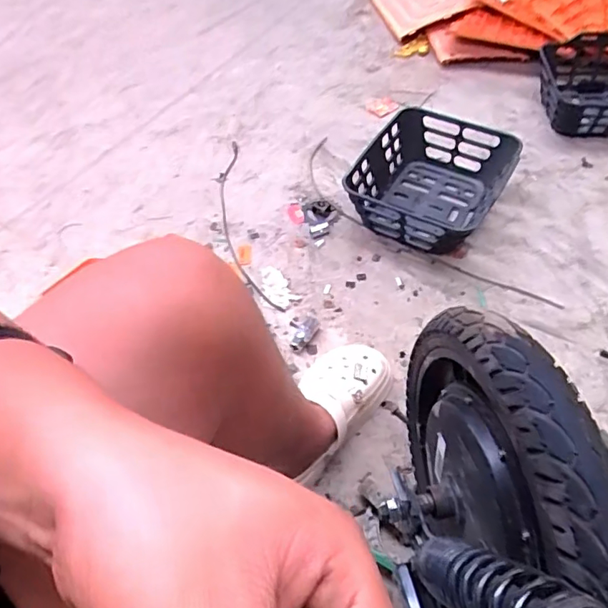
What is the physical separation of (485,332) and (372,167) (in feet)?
2.291

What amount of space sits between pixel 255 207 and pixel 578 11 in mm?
1187

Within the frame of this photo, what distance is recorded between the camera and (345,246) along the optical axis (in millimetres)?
1071

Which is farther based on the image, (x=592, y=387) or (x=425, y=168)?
(x=425, y=168)

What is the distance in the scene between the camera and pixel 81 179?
1152mm

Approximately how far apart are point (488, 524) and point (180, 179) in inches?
37.44

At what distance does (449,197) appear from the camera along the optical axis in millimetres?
1159

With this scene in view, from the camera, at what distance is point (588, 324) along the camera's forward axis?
0.955 m

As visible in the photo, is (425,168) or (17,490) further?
(425,168)

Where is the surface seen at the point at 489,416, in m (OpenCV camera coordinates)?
(0.173, 0.105, 0.490)

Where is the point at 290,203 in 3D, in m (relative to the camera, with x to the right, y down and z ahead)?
(-0.029, -0.222, 1.158)

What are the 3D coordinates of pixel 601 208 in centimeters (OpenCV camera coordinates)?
(64.5, -20.7, 113.7)

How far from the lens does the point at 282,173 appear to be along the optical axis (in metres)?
1.220

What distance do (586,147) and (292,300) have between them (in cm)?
86.8

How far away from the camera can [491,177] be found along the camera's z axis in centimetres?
113.1

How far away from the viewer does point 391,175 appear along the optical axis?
3.836 ft

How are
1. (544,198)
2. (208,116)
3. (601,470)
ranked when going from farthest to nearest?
(208,116) > (544,198) > (601,470)

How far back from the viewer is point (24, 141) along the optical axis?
48.24 inches

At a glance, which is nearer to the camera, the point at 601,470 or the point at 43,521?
the point at 43,521

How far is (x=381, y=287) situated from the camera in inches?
39.16

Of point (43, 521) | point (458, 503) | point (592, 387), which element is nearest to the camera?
point (43, 521)

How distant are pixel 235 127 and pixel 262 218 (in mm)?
322

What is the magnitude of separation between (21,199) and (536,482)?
1.143 meters
